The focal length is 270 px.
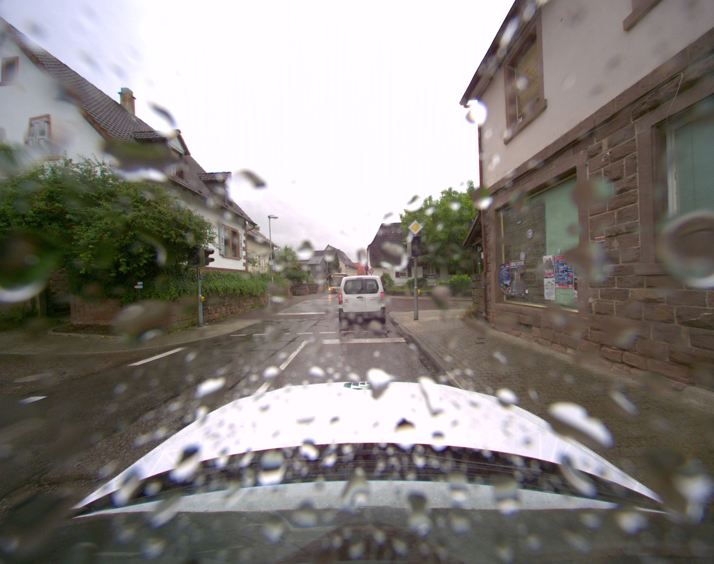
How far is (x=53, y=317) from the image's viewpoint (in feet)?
29.5

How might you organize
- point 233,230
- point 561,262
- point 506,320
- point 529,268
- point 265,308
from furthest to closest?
point 233,230 > point 265,308 > point 506,320 > point 529,268 > point 561,262

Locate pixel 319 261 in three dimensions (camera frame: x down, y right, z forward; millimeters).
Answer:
(-3633, -8219, 51922)

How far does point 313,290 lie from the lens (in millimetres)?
38272

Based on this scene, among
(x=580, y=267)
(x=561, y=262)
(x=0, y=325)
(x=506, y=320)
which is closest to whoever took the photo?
(x=580, y=267)

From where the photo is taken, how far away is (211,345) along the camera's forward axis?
1143 cm

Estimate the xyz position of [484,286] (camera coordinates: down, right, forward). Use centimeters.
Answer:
(18, 340, 743)

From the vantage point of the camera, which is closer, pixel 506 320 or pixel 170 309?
pixel 506 320

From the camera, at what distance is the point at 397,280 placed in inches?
1348

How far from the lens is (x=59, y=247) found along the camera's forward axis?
716cm

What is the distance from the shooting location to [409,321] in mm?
10013

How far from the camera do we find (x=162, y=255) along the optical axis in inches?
325

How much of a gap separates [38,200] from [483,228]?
1245 centimetres

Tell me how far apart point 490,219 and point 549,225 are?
1933 millimetres

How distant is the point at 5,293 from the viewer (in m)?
8.74

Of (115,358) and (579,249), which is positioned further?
(115,358)

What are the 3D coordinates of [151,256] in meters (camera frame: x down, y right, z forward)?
(-0.70, -6.23, 7.89)

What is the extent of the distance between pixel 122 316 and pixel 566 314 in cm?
1232

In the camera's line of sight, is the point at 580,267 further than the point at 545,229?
No

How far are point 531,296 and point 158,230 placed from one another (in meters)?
10.1

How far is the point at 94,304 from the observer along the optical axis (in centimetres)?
887

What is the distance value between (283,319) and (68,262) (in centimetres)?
698

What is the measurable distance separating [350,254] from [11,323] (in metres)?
10.8
